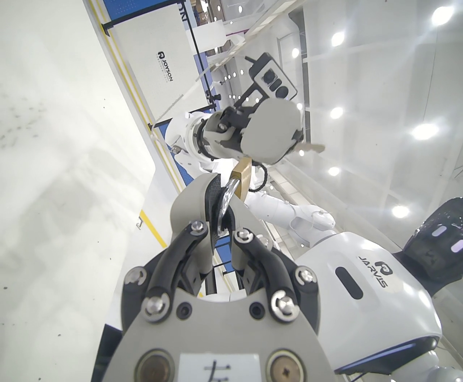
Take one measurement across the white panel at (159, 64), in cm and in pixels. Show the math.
True size ≈ 94.4 cm
Opposite edges: (134, 74), (192, 53)
Size in pixels = √((192 − 134)² + (74 − 53)²) = 62 px
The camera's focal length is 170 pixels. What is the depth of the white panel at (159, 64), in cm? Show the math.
Distance = focal length × true size / size in pixels = 170 × 94.4 / 62 = 258.8 cm
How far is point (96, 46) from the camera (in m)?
0.454
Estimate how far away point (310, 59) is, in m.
7.323
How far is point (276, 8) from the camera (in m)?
6.846
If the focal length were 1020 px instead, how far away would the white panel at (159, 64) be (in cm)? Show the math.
Distance = focal length × true size / size in pixels = 1020 × 94.4 / 62 = 1553.0 cm
